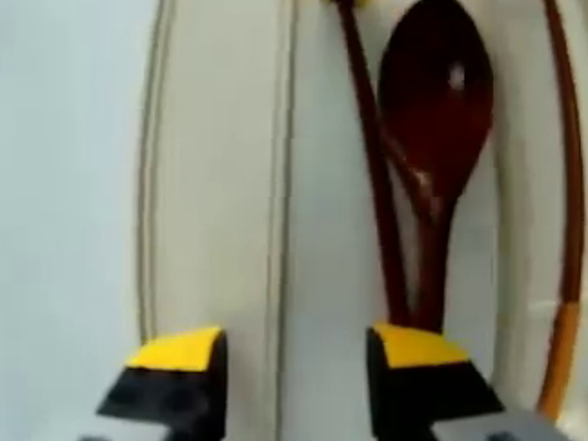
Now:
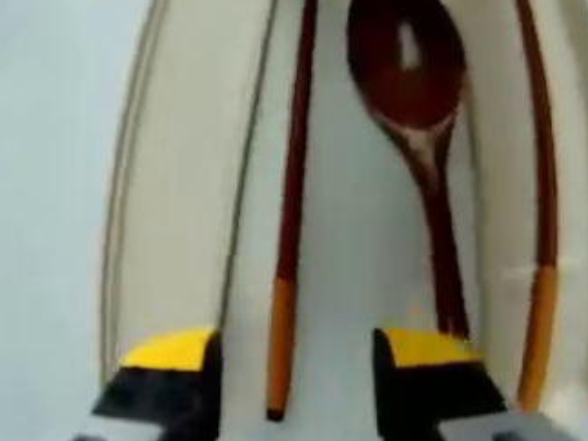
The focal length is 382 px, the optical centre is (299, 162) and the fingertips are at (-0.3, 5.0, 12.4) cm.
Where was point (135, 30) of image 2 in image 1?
[141, 59]
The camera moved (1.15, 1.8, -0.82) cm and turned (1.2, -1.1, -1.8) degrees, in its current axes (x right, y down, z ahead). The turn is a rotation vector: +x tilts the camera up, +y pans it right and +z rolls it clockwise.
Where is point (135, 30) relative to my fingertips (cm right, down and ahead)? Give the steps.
Same point in image 1: (141, 59)
Lens distortion: too large to triangulate
Estimated depth ≈ 15.4 cm
Right of the camera ≈ -7.4 cm
Down from the camera ≈ -6.0 cm
From the fingertips = (right, down, depth) - fingertips = (-7.4, -6.0, 15.4) - (-0.3, 5.0, 12.4) = (-7.1, -11.0, 3.0) cm
Would the fingertips close on that exact spot? no
